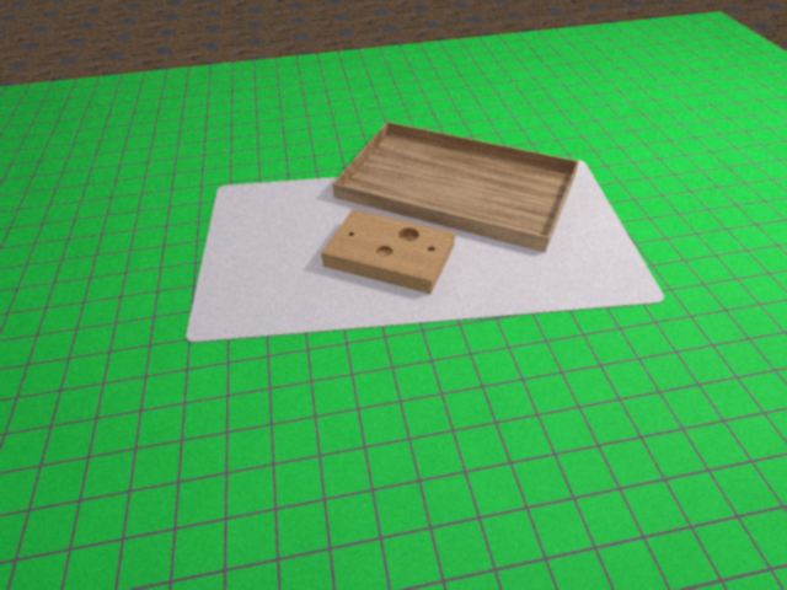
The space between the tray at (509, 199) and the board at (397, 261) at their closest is 2 cm.
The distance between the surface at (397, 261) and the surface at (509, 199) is 16 cm.
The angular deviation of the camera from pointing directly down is 44°.
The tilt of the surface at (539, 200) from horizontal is 0°.
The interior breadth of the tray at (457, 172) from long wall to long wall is 13 cm.
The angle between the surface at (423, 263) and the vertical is 90°.
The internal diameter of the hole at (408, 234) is 2 cm.
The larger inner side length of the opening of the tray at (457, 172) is 22 cm.
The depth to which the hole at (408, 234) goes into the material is 1 cm.
